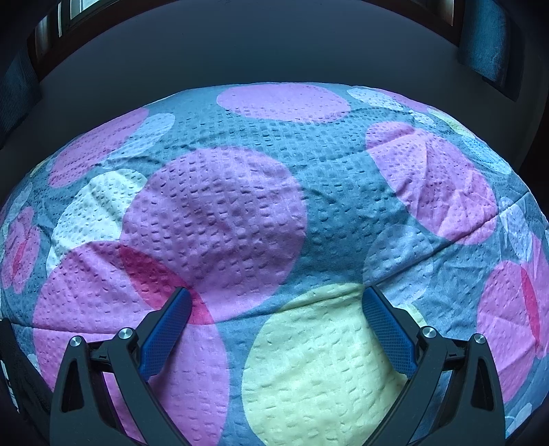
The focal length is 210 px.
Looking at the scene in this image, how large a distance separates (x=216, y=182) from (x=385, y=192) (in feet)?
1.21

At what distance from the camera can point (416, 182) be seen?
44.4cm

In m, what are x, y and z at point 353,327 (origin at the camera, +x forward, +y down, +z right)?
(0.335, 0.173, 0.141)

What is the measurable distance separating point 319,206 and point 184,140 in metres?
0.41

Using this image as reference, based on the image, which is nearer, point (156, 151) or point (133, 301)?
point (133, 301)

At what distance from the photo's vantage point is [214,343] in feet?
1.04

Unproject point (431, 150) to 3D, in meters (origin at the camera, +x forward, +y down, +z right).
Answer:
(0.518, -0.266, 0.513)

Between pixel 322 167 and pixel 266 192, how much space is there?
143mm

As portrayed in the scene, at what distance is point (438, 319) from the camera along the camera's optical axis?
0.32 m

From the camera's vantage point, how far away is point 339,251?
15.04 inches

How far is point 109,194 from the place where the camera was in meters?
0.42

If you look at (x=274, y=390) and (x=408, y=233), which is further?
(x=408, y=233)

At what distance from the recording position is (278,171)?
1.438ft

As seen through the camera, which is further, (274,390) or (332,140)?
(332,140)

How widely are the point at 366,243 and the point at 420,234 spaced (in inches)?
5.93

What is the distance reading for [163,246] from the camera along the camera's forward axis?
378 millimetres

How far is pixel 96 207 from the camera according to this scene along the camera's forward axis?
40.8 cm

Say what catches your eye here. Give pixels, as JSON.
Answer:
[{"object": "dark wall", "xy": [274, 45]}]
